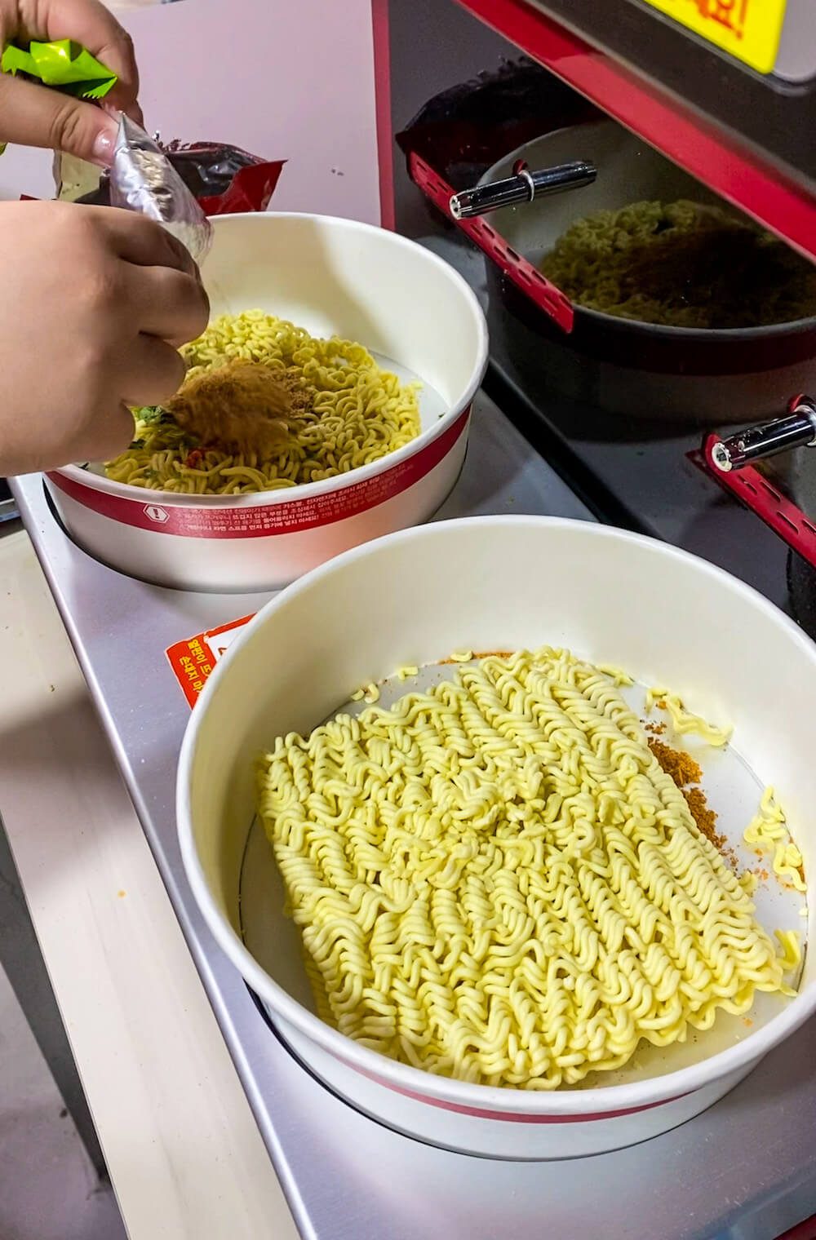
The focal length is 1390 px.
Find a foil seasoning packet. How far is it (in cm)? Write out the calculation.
Position in the image: (157, 188)
Edges: (117, 135), (206, 255)
Span in pixels = sqrt((206 - 117)^2 + (255 - 135)^2) = 149 px
Real span: about 4.9 cm
Depth = focal length * real span / span in pixels = 1390 * 4.9 / 149 = 45.7 cm
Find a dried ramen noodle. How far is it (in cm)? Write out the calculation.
Position in the image: (508, 879)
Edges: (259, 768), (787, 991)
Span in pixels = sqrt((787 - 259)^2 + (991 - 768)^2) = 573 px
Real span: about 16.4 cm
Depth = focal length * real span / span in pixels = 1390 * 16.4 / 573 = 39.8 cm
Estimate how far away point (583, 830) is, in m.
0.406
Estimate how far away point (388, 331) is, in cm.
56.9
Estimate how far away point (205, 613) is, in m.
0.475
